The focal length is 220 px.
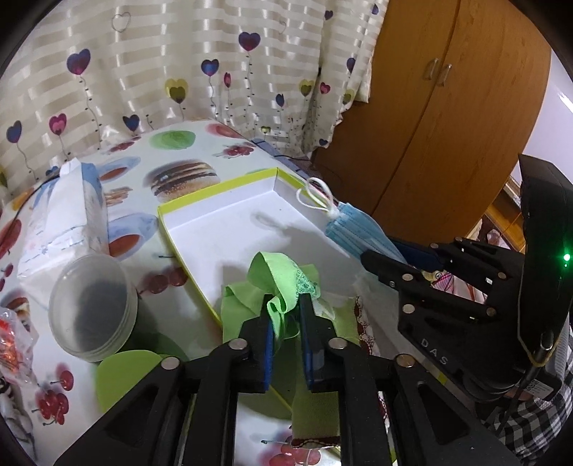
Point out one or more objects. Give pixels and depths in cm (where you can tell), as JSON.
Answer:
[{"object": "tissue pack", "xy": [64, 222]}, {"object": "clear plastic jar", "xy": [93, 308]}, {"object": "wooden wardrobe", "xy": [447, 107], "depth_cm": 49.9}, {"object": "bright green cloth", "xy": [275, 275], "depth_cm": 10.0}]

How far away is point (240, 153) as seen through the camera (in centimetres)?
33.0

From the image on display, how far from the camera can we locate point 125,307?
0.306 feet

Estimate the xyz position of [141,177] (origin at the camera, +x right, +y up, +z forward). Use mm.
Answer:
(-203, 93, 254)

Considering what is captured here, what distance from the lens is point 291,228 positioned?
0.240 m

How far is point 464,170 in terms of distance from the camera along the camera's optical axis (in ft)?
1.835

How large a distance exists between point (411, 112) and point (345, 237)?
77.8 centimetres

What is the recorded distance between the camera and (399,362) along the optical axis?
0.062m

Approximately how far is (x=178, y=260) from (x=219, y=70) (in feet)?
1.618

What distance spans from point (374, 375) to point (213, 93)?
621 mm

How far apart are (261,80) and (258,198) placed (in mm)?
531

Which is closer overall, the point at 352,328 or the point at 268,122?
the point at 352,328

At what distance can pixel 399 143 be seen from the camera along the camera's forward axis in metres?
0.711

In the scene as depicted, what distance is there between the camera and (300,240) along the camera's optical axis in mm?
230

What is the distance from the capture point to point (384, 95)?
2.142 feet

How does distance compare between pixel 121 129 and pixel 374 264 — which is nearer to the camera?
pixel 374 264

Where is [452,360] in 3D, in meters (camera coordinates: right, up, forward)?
(0.078, -0.055, 0.071)
